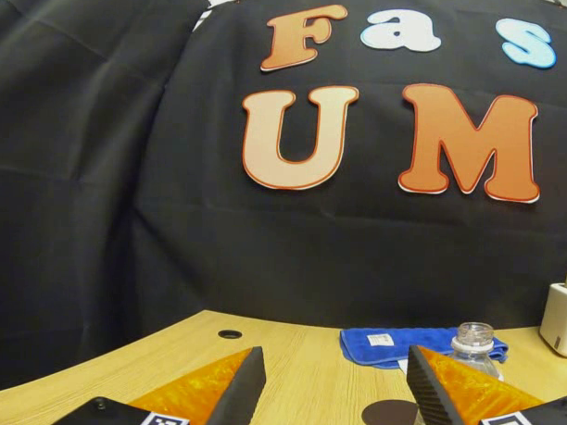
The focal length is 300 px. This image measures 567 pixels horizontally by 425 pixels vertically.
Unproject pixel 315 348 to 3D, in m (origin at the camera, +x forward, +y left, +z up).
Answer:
(0.564, -0.058, -0.326)

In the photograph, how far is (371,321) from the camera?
25.08 inches

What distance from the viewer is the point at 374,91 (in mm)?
694

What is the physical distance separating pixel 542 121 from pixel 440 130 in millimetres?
329

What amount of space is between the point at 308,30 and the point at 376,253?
0.814m

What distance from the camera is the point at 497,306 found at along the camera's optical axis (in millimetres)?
559

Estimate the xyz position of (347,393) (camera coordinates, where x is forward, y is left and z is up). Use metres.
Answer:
(0.388, -0.091, -0.334)

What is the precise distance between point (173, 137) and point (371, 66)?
0.623 m

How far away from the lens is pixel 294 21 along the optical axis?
81.8cm

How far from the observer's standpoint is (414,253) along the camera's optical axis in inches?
24.34

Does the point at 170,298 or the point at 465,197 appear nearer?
the point at 465,197

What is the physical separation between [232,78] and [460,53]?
700 mm

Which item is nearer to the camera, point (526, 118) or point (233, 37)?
point (526, 118)

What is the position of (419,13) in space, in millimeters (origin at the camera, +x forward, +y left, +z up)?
(688, -399, 758)

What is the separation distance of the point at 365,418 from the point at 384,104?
29.94 inches

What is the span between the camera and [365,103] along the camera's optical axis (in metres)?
0.695

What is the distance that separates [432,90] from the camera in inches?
25.09

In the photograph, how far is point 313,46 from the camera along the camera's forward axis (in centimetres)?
76.4

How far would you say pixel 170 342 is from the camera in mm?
540

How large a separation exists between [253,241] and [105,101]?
0.651 m

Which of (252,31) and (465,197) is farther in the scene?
(252,31)
